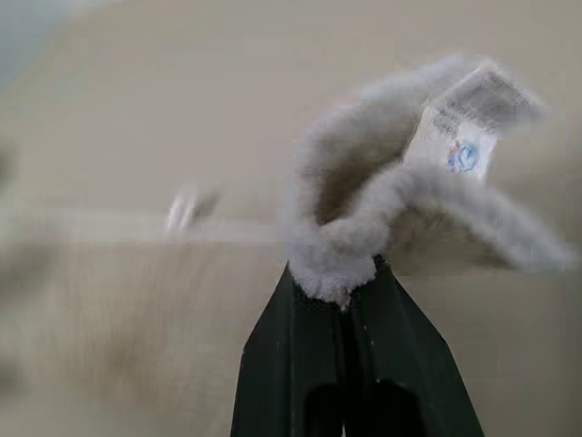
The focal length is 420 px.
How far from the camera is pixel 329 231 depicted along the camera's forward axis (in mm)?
72

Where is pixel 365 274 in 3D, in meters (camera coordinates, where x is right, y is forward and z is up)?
(0.012, 0.070, -0.009)

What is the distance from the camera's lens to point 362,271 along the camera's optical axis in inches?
2.76

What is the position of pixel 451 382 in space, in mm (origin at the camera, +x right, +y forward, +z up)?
(24, 61, -24)

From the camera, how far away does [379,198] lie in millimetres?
74

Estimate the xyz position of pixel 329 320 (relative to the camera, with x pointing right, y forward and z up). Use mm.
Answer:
(6, 66, -16)

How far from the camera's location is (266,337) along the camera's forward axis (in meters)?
0.066

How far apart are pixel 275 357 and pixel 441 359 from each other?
25 millimetres

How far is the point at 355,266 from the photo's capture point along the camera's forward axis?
7.0cm

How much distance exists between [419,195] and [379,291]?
23 mm

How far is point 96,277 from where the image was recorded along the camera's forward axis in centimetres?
27.9

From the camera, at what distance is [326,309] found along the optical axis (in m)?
0.067

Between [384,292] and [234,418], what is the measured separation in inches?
1.16

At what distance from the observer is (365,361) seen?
0.062m

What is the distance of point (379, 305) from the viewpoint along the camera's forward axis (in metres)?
0.066
